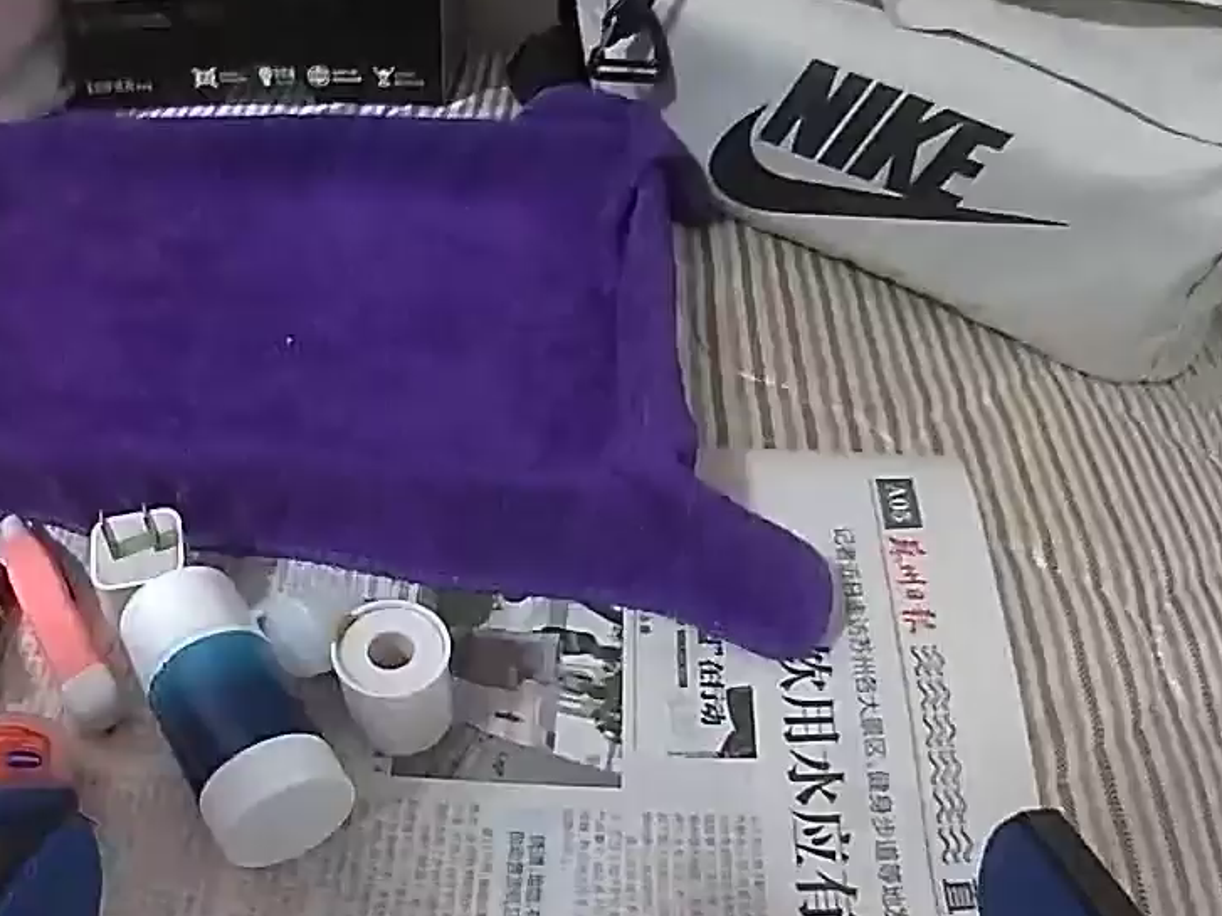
If the robot grabbed at the view's centre and missed the white tape roll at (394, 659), on which side of the white tape roll did that attempt land, right or left?

Right.

If a pan meant to centre the white tape roll went the wrong way, which edge of the view would the white tape roll drift toward, left or right?

Left.

